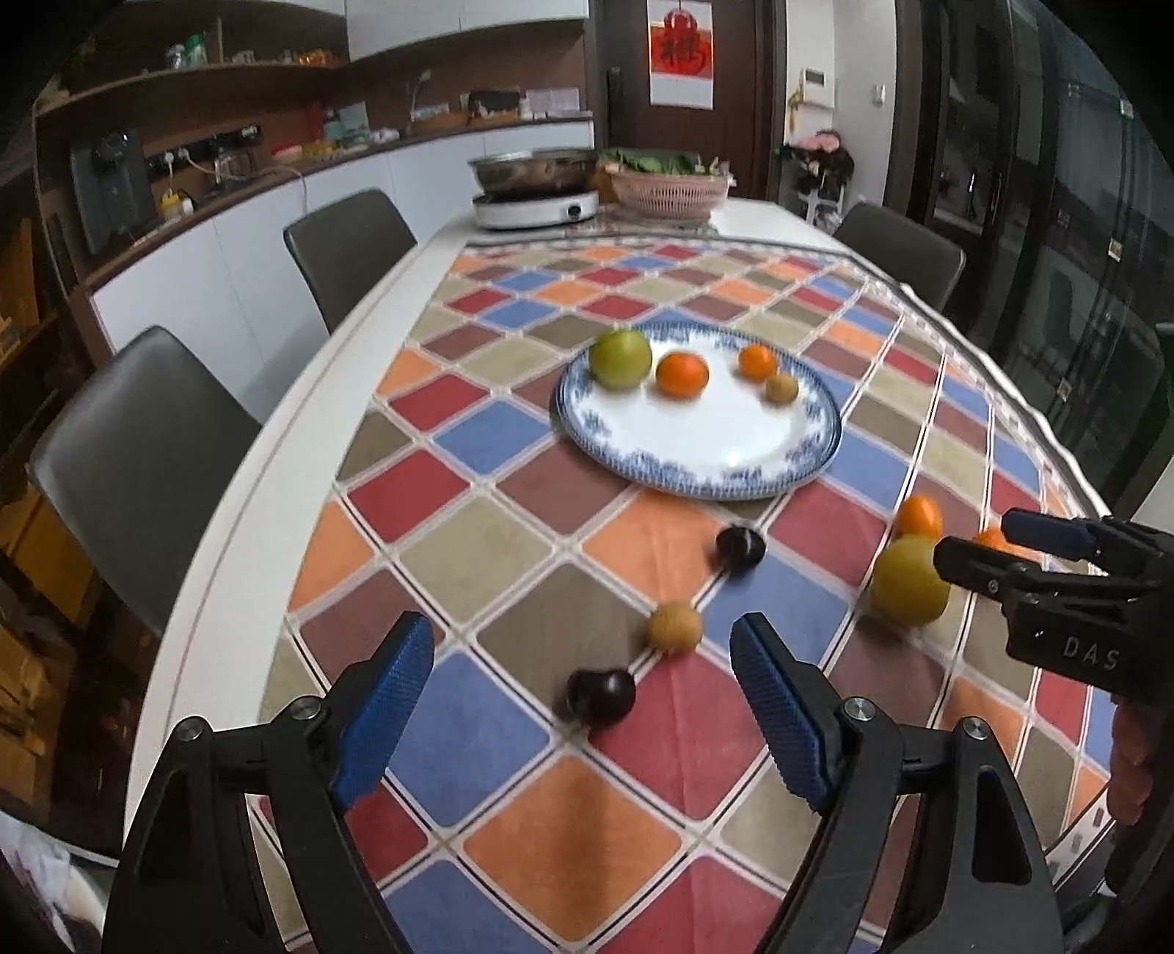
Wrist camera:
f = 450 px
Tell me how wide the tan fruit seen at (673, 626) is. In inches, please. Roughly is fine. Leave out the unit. 1
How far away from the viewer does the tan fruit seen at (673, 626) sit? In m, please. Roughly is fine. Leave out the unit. 0.19
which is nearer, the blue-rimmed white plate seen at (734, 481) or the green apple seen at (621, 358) blue-rimmed white plate
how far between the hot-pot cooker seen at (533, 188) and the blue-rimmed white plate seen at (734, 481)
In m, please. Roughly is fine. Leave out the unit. 0.71
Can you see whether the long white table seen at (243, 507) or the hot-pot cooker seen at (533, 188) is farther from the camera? hot-pot cooker
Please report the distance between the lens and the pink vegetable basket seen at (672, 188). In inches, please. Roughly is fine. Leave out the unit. 25
